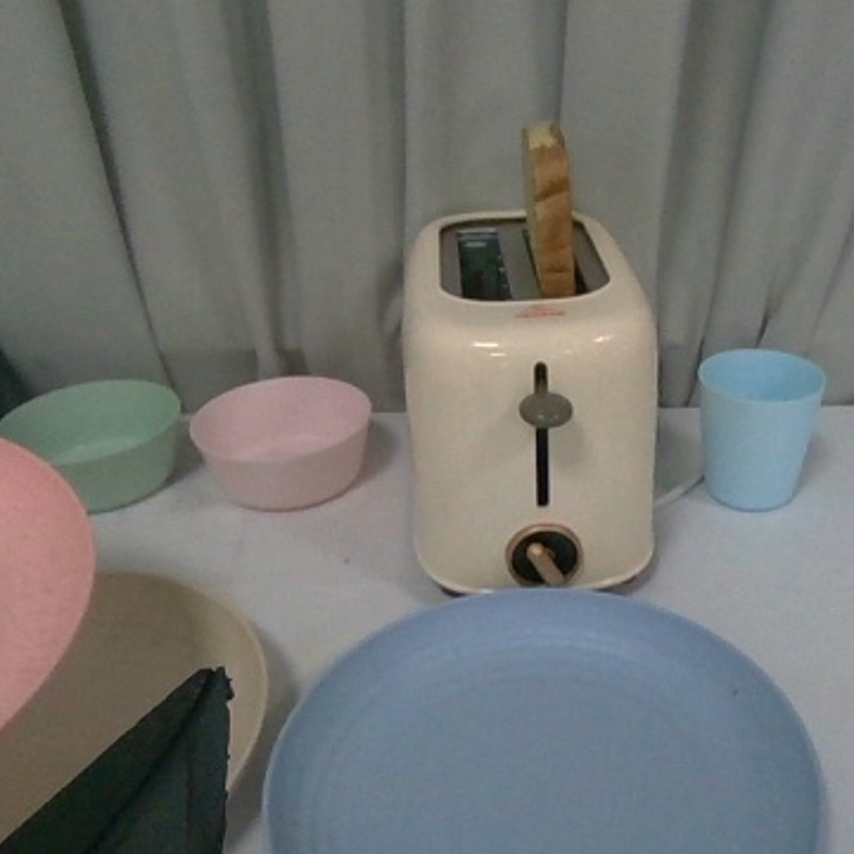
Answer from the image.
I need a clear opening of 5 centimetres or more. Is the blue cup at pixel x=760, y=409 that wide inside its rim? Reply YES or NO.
YES
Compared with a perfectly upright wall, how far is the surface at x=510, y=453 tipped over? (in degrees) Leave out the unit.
4
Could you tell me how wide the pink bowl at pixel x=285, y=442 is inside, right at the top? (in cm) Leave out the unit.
11
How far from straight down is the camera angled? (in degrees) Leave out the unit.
62
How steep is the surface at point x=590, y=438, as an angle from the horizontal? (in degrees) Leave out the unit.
85
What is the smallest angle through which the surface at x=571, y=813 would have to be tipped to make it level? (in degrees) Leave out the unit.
1
